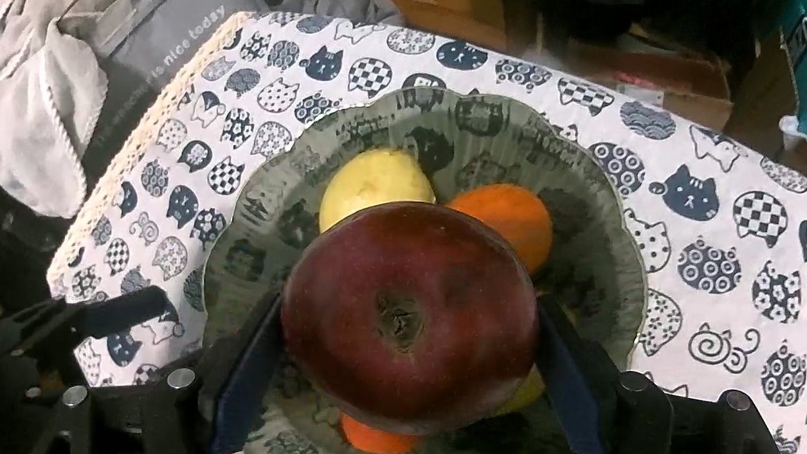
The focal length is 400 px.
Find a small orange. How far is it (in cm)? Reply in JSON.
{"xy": [507, 208], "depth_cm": 18.9}
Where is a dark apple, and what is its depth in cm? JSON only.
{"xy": [411, 309], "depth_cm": 8.8}
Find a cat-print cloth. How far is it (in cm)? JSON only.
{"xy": [725, 315], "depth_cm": 15.9}
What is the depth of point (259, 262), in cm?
27.4
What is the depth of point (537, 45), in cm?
75.4
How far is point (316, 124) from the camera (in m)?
0.256
